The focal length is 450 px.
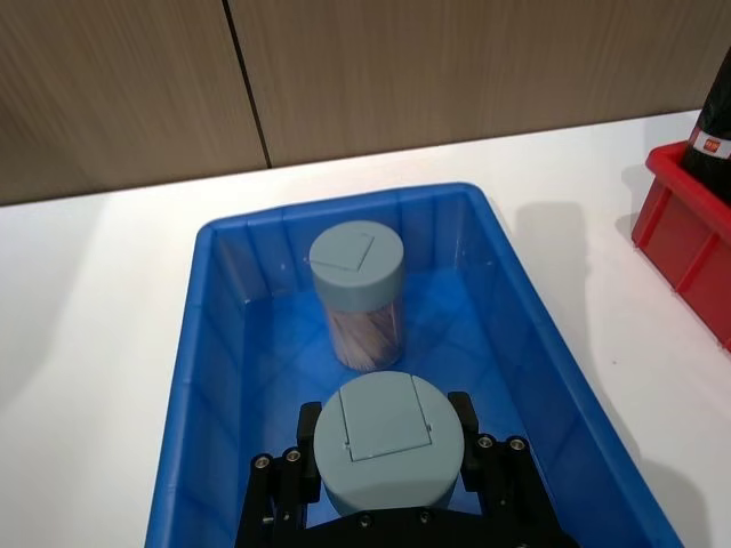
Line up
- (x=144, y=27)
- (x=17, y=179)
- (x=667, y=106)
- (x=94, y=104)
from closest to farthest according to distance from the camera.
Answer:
(x=144, y=27) < (x=94, y=104) < (x=17, y=179) < (x=667, y=106)

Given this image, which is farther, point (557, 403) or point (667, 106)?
point (667, 106)

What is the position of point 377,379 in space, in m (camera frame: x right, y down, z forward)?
(0.004, 0.041, 0.166)

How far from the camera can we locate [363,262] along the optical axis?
0.710 ft

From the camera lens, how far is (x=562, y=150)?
440mm

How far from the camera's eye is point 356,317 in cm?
22.2

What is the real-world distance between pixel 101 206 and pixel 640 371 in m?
0.451

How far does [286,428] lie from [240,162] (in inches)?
10.93

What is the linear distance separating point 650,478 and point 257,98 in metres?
0.387

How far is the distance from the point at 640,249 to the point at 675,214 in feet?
0.156

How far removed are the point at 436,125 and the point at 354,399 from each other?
0.342 metres

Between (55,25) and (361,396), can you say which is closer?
(361,396)

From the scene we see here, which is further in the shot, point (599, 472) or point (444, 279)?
point (444, 279)

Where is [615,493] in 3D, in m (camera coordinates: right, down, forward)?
(0.087, 0.079, 0.156)

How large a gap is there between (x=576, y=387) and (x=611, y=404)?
8.9 cm

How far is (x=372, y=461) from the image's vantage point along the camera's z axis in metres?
0.149

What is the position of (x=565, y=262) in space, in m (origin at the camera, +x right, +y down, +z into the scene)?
(0.147, -0.004, 0.330)

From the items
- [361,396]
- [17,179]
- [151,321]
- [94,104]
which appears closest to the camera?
[361,396]

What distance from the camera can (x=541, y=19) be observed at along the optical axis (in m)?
0.386

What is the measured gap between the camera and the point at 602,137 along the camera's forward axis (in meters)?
0.451

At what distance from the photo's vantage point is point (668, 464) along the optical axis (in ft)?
0.735

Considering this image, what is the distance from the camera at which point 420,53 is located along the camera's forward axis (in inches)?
15.35

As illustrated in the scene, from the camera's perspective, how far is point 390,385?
0.164 m
